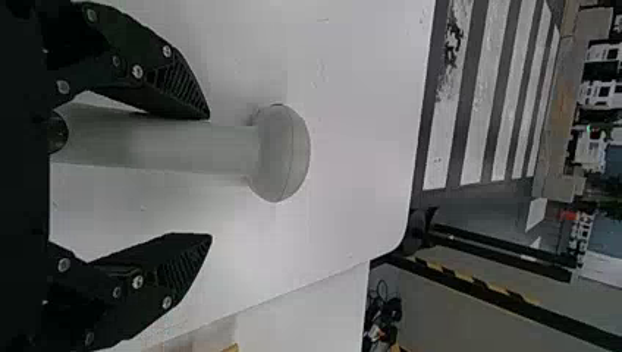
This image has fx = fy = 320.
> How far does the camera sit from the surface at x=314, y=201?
Approx. 0.330 meters.
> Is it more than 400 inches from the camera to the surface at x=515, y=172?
No.
